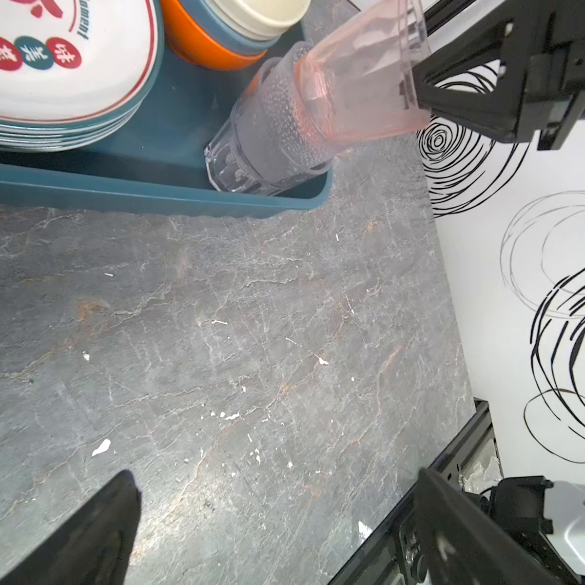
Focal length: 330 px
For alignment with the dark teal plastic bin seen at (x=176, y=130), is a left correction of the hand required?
yep
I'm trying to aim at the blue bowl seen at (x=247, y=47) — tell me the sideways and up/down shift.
2.0 centimeters left, then 13.6 centimeters up
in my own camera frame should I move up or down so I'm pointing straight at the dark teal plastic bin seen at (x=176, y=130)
up
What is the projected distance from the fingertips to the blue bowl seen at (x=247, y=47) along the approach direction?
24.7 centimeters
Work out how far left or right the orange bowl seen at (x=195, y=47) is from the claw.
6.0 centimeters left
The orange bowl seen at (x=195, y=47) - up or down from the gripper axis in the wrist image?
up
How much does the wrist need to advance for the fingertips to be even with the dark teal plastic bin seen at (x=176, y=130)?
24.6 centimeters
